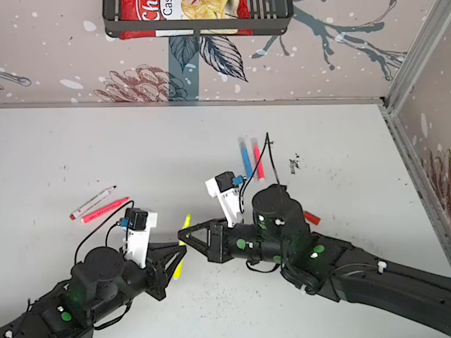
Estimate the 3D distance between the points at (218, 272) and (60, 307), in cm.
39.2
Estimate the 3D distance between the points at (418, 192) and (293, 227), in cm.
62.9
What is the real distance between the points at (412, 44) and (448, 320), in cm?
85.7
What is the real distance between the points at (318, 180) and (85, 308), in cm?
69.5
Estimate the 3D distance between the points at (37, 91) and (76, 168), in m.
0.299
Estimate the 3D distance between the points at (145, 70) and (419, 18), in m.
0.710
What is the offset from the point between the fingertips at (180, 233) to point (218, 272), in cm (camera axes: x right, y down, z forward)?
8.5, 11.2, 13.2
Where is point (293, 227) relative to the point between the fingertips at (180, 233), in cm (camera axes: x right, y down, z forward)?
15.6, -4.4, -16.3
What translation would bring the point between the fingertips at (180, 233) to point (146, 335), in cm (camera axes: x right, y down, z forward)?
-6.6, 21.3, 6.4
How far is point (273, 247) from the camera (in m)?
0.645
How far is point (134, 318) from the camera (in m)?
0.860
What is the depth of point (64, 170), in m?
1.097
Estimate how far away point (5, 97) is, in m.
1.254
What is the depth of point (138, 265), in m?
0.700
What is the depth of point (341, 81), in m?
1.224
